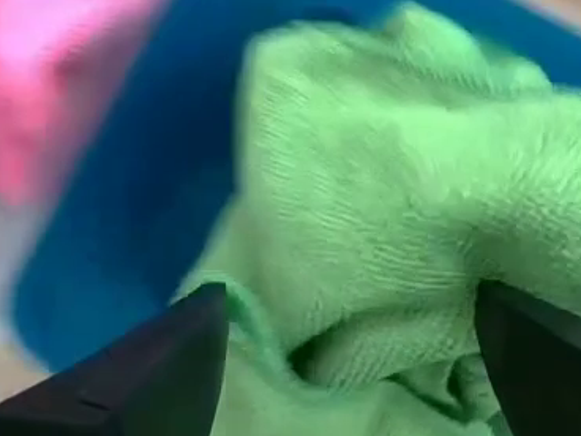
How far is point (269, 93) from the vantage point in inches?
4.59

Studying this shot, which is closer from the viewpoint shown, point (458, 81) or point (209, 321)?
point (209, 321)

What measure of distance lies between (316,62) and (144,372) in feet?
0.26

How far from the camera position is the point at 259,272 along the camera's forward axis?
0.12m

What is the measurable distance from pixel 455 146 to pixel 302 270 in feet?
0.14

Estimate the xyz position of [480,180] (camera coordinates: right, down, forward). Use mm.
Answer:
(36, -7, 95)

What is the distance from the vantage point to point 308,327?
0.377ft

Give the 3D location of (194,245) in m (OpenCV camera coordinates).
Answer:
(-0.045, 0.013, 0.244)

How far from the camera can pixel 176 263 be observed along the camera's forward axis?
248 mm

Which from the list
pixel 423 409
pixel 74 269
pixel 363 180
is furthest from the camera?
pixel 74 269

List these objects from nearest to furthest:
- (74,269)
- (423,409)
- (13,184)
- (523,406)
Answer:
1. (523,406)
2. (423,409)
3. (13,184)
4. (74,269)

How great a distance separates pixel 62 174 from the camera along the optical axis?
0.20 metres

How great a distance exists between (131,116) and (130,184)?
0.03 meters

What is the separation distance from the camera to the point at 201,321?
0.279 feet

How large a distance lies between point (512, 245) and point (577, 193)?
0.01 meters

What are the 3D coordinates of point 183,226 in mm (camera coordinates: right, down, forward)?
(-50, 4, 245)

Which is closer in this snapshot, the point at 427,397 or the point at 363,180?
the point at 363,180

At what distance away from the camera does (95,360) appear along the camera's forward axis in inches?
2.78

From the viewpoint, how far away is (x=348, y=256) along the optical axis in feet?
0.35

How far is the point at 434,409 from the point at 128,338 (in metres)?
0.09

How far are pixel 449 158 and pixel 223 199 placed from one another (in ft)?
0.51

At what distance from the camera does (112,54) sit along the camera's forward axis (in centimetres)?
19.3

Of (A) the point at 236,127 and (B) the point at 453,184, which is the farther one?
(A) the point at 236,127
